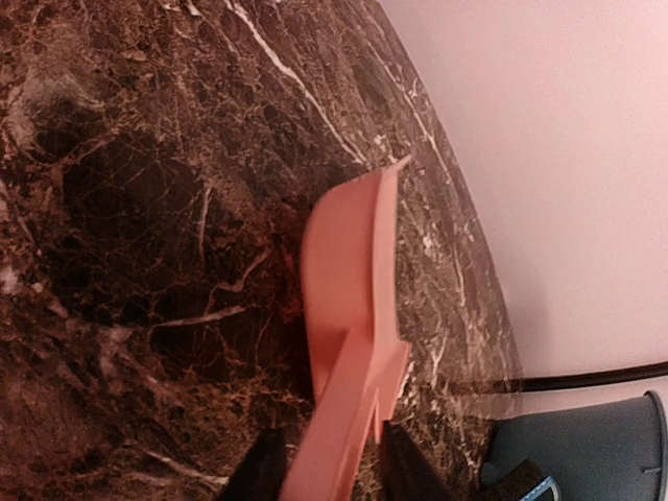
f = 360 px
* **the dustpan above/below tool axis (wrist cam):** 1.0 cm up
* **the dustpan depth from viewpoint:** 11.4 cm
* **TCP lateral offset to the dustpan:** 0.8 cm right
